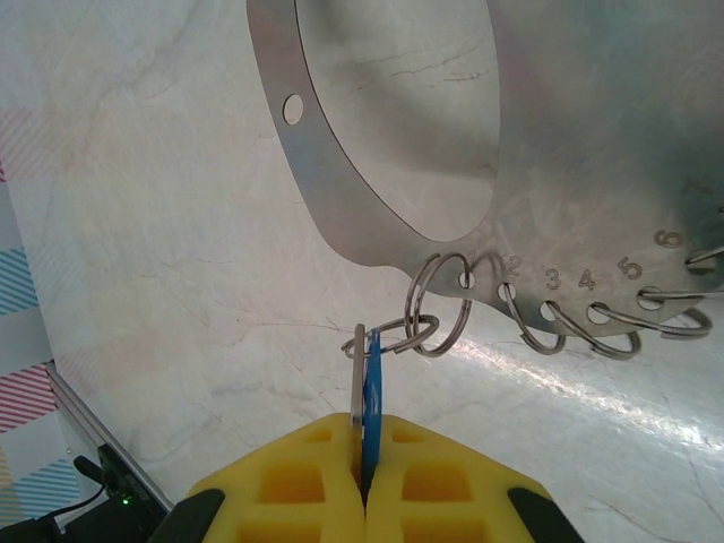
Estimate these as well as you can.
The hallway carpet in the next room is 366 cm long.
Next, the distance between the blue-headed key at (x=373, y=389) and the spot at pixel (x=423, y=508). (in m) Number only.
0.020

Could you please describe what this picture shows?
A yellow gripper holds flat blue and metal pieces joined by rings to a numbered metal plate with holes, above a pale marbled surface.

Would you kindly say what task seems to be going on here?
The gripper seems to be hanging a ringed item on, or taking it off, a numbered metal plate.

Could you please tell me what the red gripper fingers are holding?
The gripper fingers are actually yellow, and they are holding a flat blue item and a flat metal one attached to a ring.

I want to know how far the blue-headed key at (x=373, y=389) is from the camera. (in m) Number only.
0.073

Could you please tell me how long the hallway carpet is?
366 cm

